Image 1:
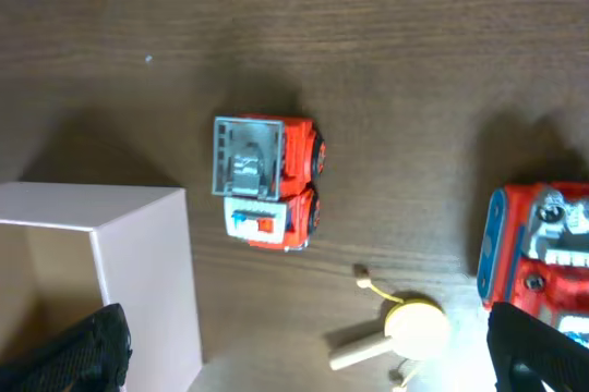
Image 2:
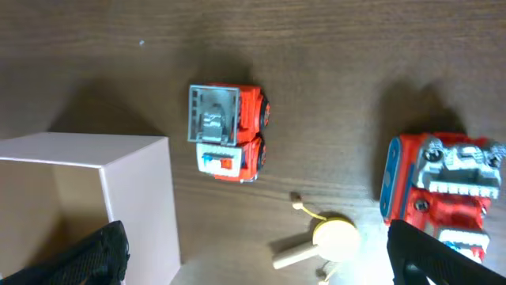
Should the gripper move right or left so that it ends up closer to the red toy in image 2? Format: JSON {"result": "right"}
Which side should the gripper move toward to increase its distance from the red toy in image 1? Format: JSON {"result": "left"}
